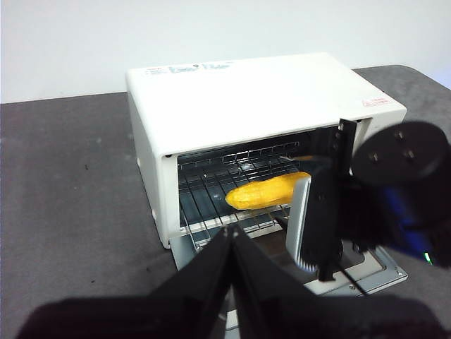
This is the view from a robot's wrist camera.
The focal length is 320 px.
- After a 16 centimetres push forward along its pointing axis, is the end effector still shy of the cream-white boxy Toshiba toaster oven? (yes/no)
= yes
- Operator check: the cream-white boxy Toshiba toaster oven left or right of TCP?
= left
